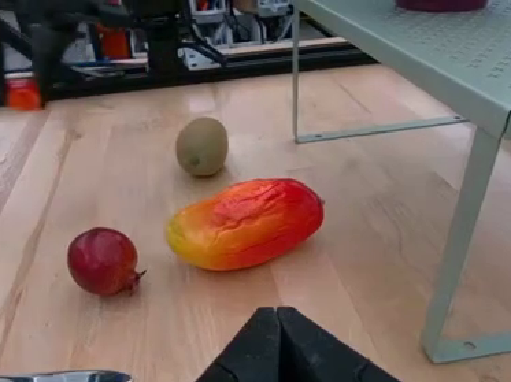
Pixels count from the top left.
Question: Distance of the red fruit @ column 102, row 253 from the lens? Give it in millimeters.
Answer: 305 mm

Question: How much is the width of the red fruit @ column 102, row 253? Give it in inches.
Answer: 2 in

